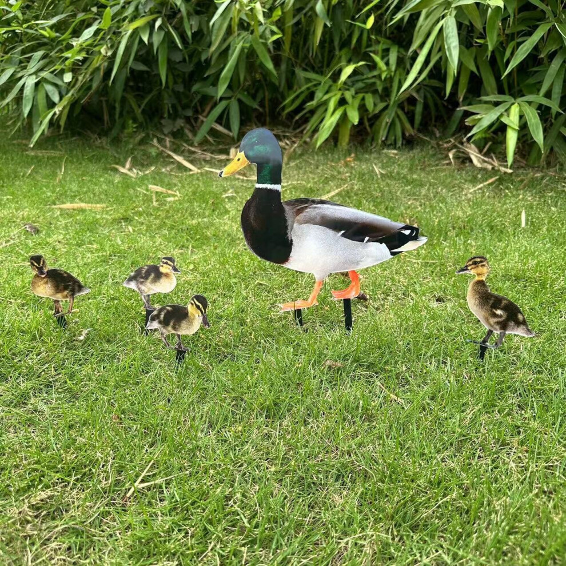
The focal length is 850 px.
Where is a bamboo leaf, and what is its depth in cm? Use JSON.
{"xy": [512, 132], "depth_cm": 171.3}
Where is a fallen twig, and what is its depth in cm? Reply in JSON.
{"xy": [175, 156], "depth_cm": 218.9}
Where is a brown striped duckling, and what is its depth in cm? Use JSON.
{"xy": [493, 306], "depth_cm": 107.1}
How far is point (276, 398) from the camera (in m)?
1.117
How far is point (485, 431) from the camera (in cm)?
106.9
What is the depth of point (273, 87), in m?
2.328
